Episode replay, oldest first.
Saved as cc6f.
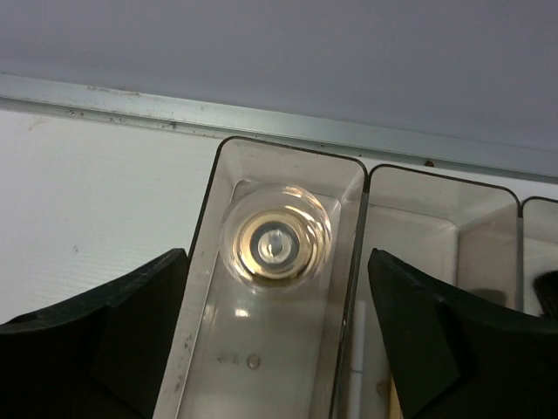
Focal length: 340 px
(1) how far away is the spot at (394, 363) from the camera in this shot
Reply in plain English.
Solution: Roughly 0.116 meters.
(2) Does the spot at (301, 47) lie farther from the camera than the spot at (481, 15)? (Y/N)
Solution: Y
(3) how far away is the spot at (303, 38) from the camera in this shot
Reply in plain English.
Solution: Roughly 0.197 meters from the viewpoint.
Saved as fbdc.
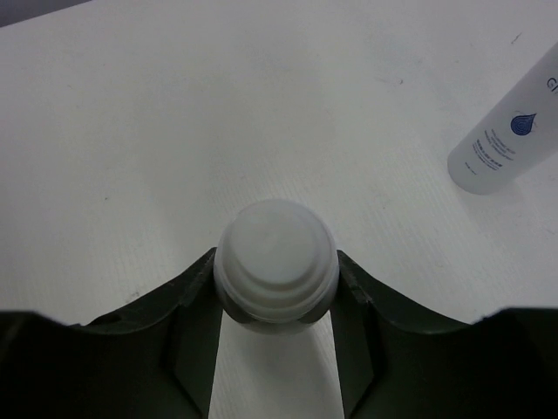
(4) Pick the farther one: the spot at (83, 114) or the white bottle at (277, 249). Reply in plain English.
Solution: The spot at (83, 114) is the more distant one.
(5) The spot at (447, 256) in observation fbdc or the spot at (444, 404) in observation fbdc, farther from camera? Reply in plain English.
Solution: The spot at (447, 256) in observation fbdc is further.
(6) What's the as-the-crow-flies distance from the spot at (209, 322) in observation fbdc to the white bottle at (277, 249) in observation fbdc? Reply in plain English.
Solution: I'd say 0.035 meters.
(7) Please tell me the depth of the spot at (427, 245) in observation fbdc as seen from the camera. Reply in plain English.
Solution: It's 0.235 meters away.
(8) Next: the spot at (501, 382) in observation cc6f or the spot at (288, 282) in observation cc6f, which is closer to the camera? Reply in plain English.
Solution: The spot at (501, 382) in observation cc6f is nearer.
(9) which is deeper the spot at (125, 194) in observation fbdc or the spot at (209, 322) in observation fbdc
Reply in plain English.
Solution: The spot at (125, 194) in observation fbdc is further.
